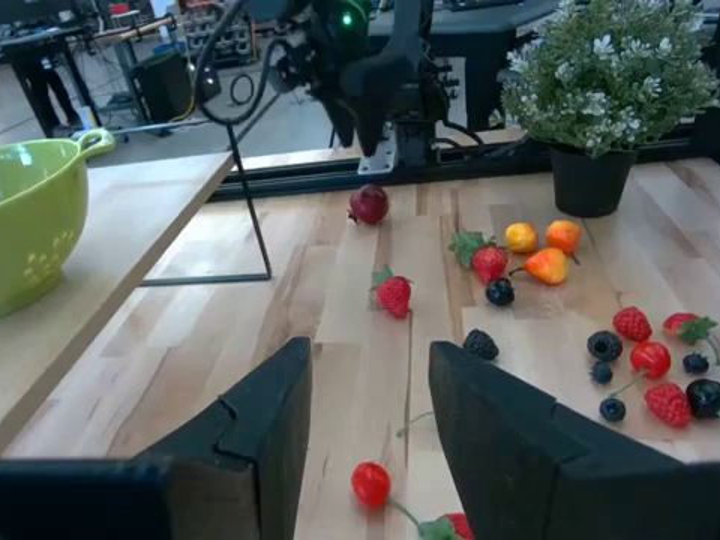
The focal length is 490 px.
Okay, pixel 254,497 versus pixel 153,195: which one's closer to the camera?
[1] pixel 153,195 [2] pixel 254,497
[2] pixel 254,497
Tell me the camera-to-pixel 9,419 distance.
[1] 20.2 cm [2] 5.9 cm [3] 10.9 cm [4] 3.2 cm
[1] 20.2 cm
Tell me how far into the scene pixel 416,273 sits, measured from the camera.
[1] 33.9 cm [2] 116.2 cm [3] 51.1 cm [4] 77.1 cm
[3] 51.1 cm
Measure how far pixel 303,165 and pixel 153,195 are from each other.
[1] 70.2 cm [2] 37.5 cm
[2] 37.5 cm
